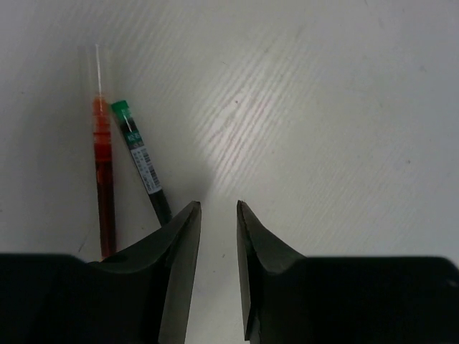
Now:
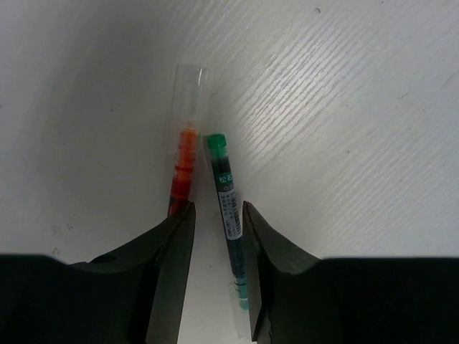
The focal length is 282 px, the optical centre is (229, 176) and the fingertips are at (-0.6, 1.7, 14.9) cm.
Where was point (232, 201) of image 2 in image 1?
[145, 157]
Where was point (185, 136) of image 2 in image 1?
[96, 104]
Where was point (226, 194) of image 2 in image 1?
[137, 151]
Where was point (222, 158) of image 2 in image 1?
[127, 119]
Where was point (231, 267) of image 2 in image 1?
[158, 220]
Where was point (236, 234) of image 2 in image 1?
[155, 188]
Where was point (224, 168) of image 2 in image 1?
[130, 127]
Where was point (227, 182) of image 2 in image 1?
[136, 139]
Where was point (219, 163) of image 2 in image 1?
[125, 124]
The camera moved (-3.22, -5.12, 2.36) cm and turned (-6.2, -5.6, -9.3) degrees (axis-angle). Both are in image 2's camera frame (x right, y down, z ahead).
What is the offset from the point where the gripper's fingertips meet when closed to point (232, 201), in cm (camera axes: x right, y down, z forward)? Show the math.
In image 1: (145, 157)
Lens distortion: small
Without the rotation = (145, 157) rotated by (6.2, 5.6, 9.3) degrees = (180, 116)
Disparity in y = 116 - 201 = -85 px
Pixels from centre = 116 - 176 = -60 px
Depth = (focal length * move down - pixels from centre * move ahead) / disparity = (282 * (-5.12) - (-60) * 2.36) / (-85) = (-1443.84 - (-141.6)) / (-85) = -1302.24 / (-85) = 15.3 cm
Right of the camera = (x - centre x) * depth / focal length = (232 - 229) * 15.3 / 282 = 0.2 cm
Down from the camera = (y - centre y) * depth / focal length = (201 - 176) * 15.3 / 282 = 1.4 cm
Offset = (right, down, depth) - fingertips = (0.2, 1.4, 15.3) - (-0.6, 1.7, 14.9) = (0.8, -0.3, 0.4) cm
Between the fingers? yes
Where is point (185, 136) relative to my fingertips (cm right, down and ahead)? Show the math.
In image 1: (96, 104)
Lens distortion: small
Without the rotation = (96, 104) rotated by (6.2, 5.6, 9.3) degrees = (140, 55)
Disparity in y = 55 - 136 = -81 px
Pixels from centre = 55 - 176 = -121 px
Depth = (focal length * move down - pixels from centre * move ahead) / disparity = (282 * (-5.12) - (-121) * 2.36) / (-81) = (-1443.84 - (-285.56)) / (-81) = -1158.28 / (-81) = 14.3 cm
Right of the camera = (x - centre x) * depth / focal length = (185 - 229) * 14.3 / 282 = -2.2 cm
Down from the camera = (y - centre y) * depth / focal length = (136 - 176) * 14.3 / 282 = -2.0 cm
Offset = (right, down, depth) - fingertips = (-2.2, -2.0, 14.3) - (-0.6, 1.7, 14.9) = (-1.6, -3.7, -0.6) cm
Between the fingers? no
